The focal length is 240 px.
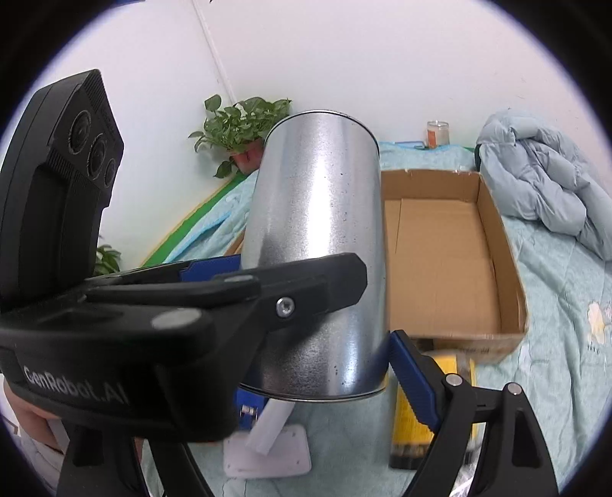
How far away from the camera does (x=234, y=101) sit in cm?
95.7

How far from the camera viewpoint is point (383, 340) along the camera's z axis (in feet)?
0.322

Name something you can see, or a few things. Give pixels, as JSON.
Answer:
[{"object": "white bracket", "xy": [268, 447]}, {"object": "light blue quilt", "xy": [555, 306]}, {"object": "yellow pack", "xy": [413, 417]}]

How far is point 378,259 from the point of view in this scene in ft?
0.350

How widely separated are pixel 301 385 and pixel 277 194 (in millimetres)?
86

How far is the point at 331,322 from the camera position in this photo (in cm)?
8.8

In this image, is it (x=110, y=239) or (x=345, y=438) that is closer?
(x=345, y=438)

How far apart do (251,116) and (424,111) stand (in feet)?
2.285

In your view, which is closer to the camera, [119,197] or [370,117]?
[119,197]

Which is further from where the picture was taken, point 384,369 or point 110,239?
point 110,239

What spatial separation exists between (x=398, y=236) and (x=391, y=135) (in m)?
0.677

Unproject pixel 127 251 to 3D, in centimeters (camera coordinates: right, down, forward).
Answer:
(-71.4, -3.6, 72.9)

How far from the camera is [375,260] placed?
0.104 m

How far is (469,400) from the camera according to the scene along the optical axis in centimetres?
5.7

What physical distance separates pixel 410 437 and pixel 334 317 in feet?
0.495

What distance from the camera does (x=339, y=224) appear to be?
4.01 inches

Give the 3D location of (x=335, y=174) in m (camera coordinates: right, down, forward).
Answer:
(0.013, -0.042, 0.109)

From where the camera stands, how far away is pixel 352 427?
0.222 m
